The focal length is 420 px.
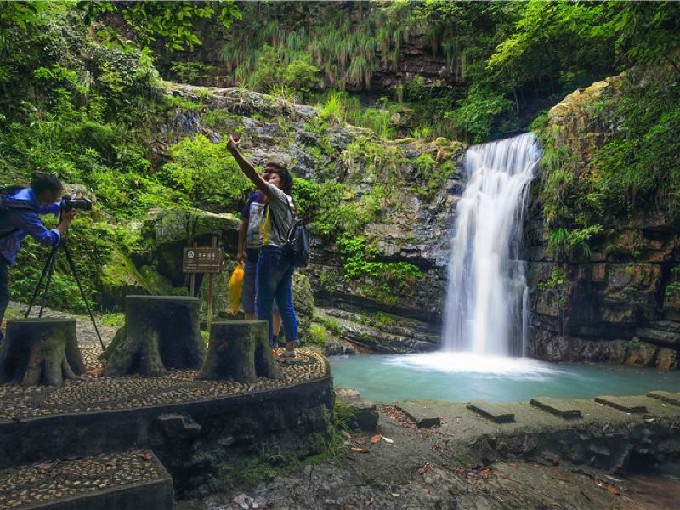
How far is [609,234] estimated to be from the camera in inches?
428

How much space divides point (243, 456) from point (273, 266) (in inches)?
63.9

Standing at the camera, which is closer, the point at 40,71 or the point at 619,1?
the point at 619,1

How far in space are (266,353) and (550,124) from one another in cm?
1193

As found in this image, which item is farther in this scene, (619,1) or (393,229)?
(393,229)

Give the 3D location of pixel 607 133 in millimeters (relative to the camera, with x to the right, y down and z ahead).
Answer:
(7288, -3326, 11484)

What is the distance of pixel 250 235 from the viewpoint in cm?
419

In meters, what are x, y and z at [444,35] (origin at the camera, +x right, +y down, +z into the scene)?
(4.85, -10.16, 19.47)

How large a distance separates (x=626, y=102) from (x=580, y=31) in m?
5.65

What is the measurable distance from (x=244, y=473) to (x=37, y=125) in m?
10.5

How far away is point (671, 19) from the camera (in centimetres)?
548

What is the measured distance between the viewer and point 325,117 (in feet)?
48.5

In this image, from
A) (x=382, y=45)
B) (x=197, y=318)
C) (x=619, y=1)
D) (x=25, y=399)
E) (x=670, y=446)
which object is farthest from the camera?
(x=382, y=45)

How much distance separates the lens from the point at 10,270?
682 cm

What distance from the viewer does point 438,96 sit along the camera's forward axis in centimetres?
1923

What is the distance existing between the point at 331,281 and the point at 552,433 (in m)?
7.96

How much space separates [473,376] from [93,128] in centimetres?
1089

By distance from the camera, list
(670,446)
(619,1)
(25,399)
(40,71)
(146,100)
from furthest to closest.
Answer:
(146,100)
(40,71)
(619,1)
(670,446)
(25,399)

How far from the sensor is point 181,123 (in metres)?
12.8

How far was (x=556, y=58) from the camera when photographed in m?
15.7

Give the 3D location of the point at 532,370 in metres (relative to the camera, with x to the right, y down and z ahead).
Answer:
(4.29, 2.57, 9.38)

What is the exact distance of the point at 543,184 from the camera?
38.8 feet

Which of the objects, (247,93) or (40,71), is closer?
(40,71)
